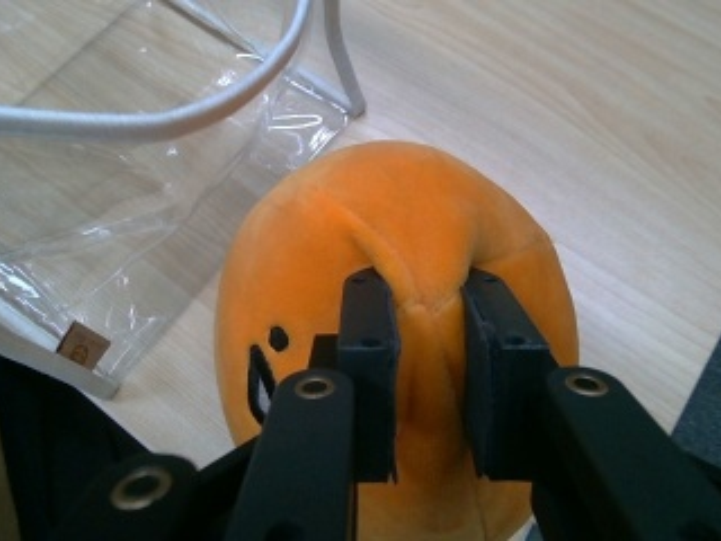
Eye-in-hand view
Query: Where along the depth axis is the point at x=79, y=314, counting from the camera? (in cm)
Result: Around 31 cm
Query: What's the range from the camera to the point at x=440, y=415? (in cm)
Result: Around 9 cm
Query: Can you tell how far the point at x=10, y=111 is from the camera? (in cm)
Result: Around 12 cm
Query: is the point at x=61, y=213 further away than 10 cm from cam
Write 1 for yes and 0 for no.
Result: 1
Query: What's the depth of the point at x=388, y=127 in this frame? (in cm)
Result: Around 34 cm
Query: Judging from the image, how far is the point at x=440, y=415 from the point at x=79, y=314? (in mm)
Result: Around 287 mm
